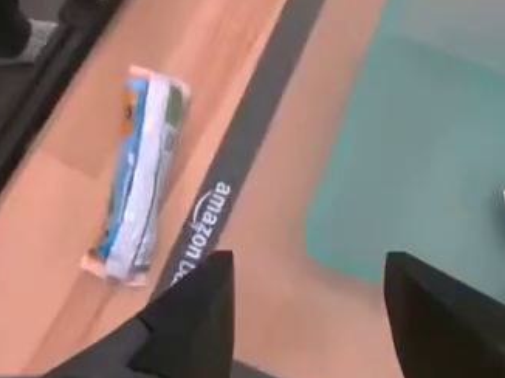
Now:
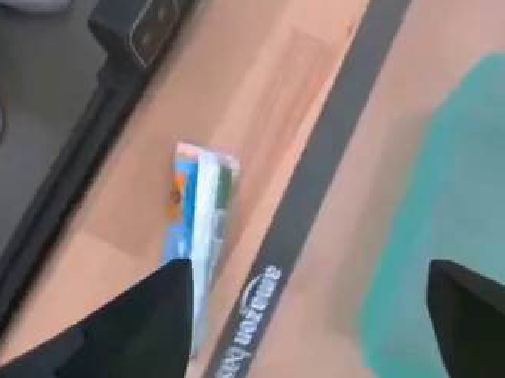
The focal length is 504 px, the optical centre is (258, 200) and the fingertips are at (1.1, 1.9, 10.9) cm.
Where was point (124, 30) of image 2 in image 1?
out of view
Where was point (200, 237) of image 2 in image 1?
[149, 148]
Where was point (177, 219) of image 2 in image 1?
[128, 134]
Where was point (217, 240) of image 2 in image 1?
[166, 153]
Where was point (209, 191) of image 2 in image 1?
[159, 107]
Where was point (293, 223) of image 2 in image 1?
[242, 143]
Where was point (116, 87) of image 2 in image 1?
[75, 22]
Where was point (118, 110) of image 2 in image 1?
[77, 45]
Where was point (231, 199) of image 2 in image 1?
[182, 118]
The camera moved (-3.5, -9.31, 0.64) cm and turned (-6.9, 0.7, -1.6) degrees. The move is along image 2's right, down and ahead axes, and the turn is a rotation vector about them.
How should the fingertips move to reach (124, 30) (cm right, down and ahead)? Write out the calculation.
Same point in image 1: out of view, so can't triangulate
Depth by eye ≈ 26.4 cm
Right of the camera = (x - centre x) · depth / focal length = (124 - 258) · 26.4 / 504 = -7.0 cm
Down from the camera = (y - centre y) · depth / focal length = (30 - 200) · 26.4 / 504 = -8.9 cm
From the fingertips = (right, down, depth) - fingertips = (-7.0, -8.9, 26.4) - (1.1, 1.9, 10.9) = (-8.1, -10.8, 15.5) cm
Between the fingers? no
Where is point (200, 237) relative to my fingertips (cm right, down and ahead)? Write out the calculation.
Same point in image 1: (149, 148)
Lens distortion: small
Without the rotation = (149, 148) rotated by (6.9, -0.7, 1.6) degrees = (143, 82)
Disparity in y = 82 - 237 = -155 px
Pixels from centre = 82 - 200 = -118 px
Depth = (focal length · move down - pixels from centre · move ahead) / disparity = (504 · (-9.31) - (-118) · 0.64) / (-155) = (-4692.24 - (-75.52)) / (-155) = -4616.72 / (-155) = 29.8 cm
Right of the camera = (x - centre x) · depth / focal length = (200 - 258) · 29.8 / 504 = -3.4 cm
Down from the camera = (y - centre y) · depth / focal length = (237 - 200) · 29.8 / 504 = 2.2 cm
From the fingertips = (right, down, depth) - fingertips = (-3.4, 2.2, 29.8) - (1.1, 1.9, 10.9) = (-4.5, 0.3, 18.9) cm
Between the fingers? no
